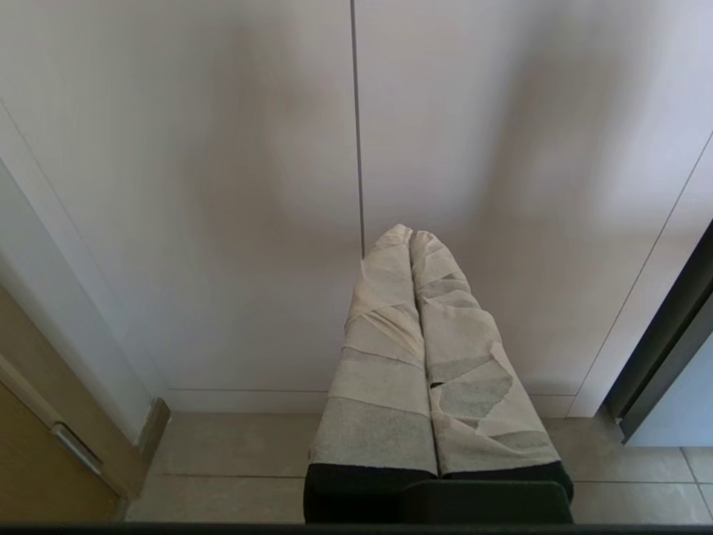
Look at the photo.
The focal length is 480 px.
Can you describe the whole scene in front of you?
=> I'm facing a pair of plain white panels that look like cupboard doors, with a dark vertical gap between them and soft shadows across them. The floor is covered in beige tiles, with part of a wooden door on the left and a dark and grey upright edge on the right. My taped gripper fingers are closed together in front of me.
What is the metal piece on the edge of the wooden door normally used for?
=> It looks like a hinge, which is normally used to let a door swing open and shut.
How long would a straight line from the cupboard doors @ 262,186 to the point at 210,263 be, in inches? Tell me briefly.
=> Looks like 7.1 in.
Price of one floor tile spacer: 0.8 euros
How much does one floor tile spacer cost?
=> One floor tile spacer costs 0.8 euros.
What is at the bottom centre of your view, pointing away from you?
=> It is my gripper, with its two fingers wrapped in pale tape.
